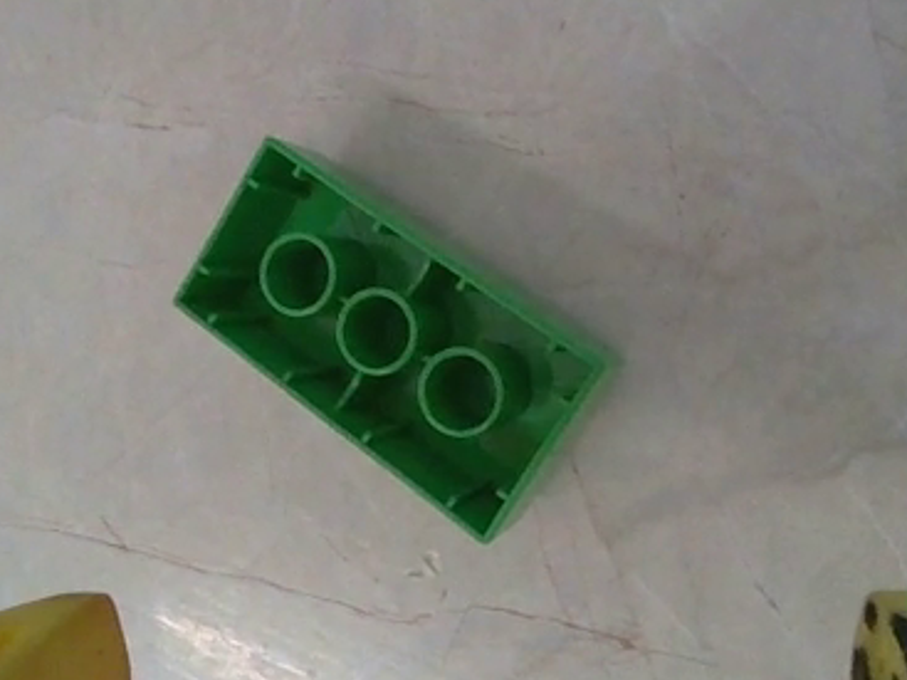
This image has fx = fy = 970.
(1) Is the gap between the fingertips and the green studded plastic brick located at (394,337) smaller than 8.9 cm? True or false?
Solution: True
